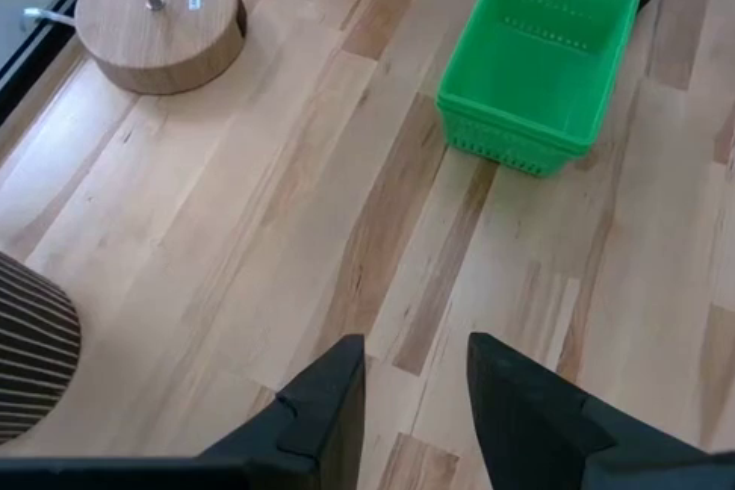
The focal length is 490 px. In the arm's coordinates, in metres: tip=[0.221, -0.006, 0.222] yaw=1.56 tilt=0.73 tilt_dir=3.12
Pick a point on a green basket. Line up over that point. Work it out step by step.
Green basket: at (533, 67)
Going straight down, the gripper lands at: (391, 432)
Offset right in the picture ≈ 0.129 m
Offset up in the picture ≈ 0.310 m
Picture right, in the arm's axes = (cos(yaw), sin(yaw)) = (cos(1.56), sin(1.56)) = (0.011, 1.000)
Picture up, in the arm's axes = (-sin(yaw), cos(yaw)) = (-1.000, 0.011)
Move = offset right * picture right + offset up * picture up = 0.129 * (0.011, 1.000) + 0.310 * (-1.000, 0.011) = (-0.309, 0.132) m
Goal = tip + move = (0.221, -0.006) + (-0.309, 0.132) = (-0.088, 0.126) m
Distance to move = sqrt((-0.309)^2 + 0.132^2) = 0.336 m
Lined up to begin with (within 0.02 m)? 0.336 >= 0.02, so no
